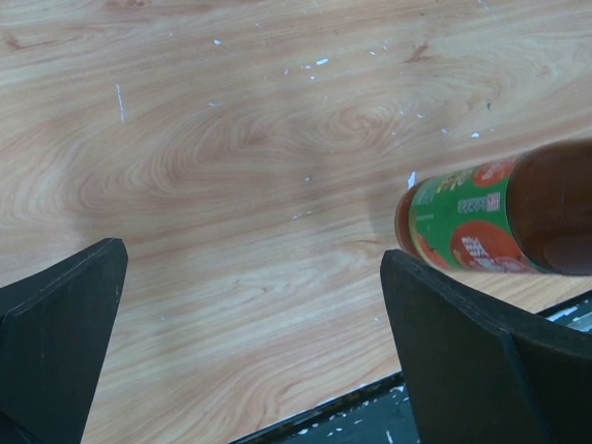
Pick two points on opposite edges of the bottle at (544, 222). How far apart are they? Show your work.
True size ≈ 4.8 cm
Opposite edges: (536, 150), (551, 272)
Size in the image = √((551 − 536)² + (272 − 150)²) = 123 px
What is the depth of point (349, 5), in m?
0.303
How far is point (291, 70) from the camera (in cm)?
28.9
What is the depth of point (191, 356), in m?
0.263
